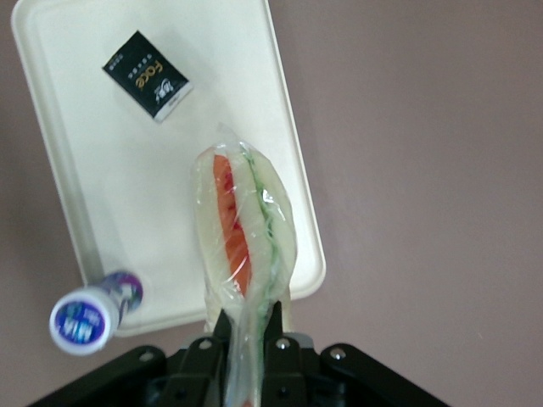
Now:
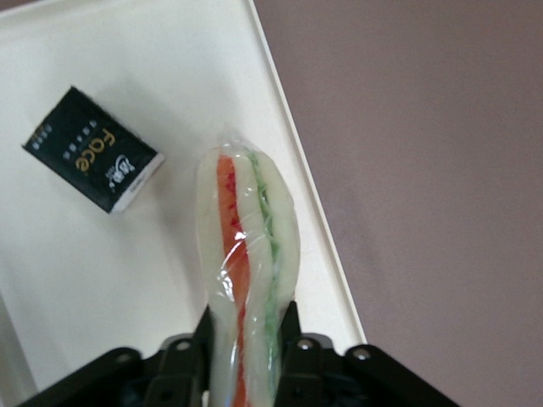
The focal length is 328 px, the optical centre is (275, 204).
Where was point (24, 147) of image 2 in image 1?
[103, 68]
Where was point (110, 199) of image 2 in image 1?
[155, 108]
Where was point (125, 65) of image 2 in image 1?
[172, 20]
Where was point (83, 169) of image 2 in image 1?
[140, 86]
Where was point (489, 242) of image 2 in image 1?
[416, 173]
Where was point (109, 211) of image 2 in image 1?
[153, 116]
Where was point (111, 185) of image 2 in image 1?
[157, 98]
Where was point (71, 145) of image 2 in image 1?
[134, 69]
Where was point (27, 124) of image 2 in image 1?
[103, 55]
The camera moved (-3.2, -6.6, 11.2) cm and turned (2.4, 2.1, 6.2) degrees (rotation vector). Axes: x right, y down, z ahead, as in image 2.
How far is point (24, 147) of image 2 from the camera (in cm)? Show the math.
Match in image 1: (103, 68)
Lens distortion: small
Corrected for the turn = (103, 68) rotated by (-2.4, -2.1, -6.2) degrees = (77, 101)
Disparity in x = 77 - 24 = 53 px
Pixels from centre = 77 - 275 = -198 px
Depth = (focal length · move right - pixels from centre · move ahead) / disparity = (328 · (-3.2) - (-198) · 11.2) / 53 = (-1049.6 - (-2217.6)) / 53 = 1168 / 53 = 22.0 cm
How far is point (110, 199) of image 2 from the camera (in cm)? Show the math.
Match in image 1: (155, 108)
Lens distortion: small
Corrected for the turn = (155, 108) rotated by (-2.4, -2.1, -6.2) degrees = (134, 136)
Disparity in y = 136 - 199 = -63 px
Pixels from centre = 136 - 204 = -68 px
Depth = (focal length · move down - pixels from centre · move ahead) / disparity = (328 · (-6.6) - (-68) · 11.2) / (-63) = (-2164.8 - (-761.6)) / (-63) = -1403.2 / (-63) = 22.3 cm
